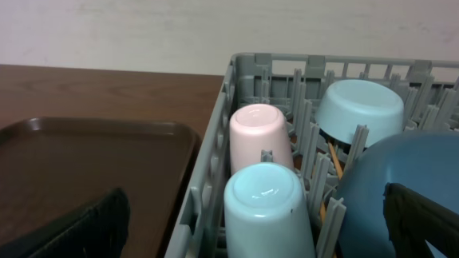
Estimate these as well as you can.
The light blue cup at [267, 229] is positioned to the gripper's right.
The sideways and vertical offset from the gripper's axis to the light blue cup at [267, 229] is 0.011 m right and 0.065 m down.
